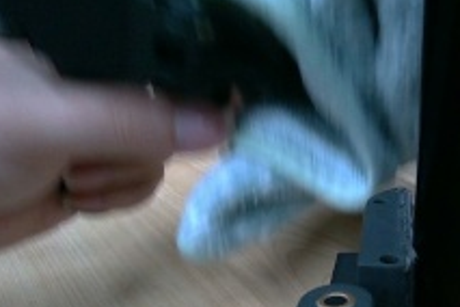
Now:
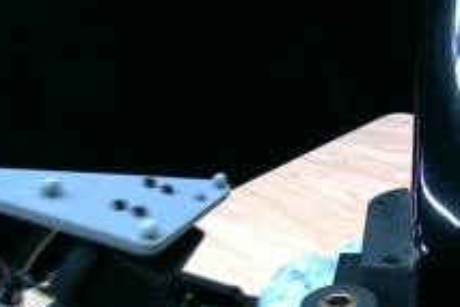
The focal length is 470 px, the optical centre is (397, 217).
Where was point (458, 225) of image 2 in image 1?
moved
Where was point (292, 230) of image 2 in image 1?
hidden
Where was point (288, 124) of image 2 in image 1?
hidden
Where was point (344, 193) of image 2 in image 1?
hidden
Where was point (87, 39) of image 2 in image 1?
out of view
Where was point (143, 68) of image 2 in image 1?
out of view
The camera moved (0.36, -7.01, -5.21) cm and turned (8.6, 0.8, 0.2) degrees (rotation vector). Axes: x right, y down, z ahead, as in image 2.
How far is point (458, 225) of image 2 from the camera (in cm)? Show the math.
Same point in image 1: it moved, so can't triangulate
Depth ≈ 7.8 cm
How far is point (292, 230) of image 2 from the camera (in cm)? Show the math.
Same point in image 1: hidden, so can't triangulate
Depth ≈ 48.9 cm
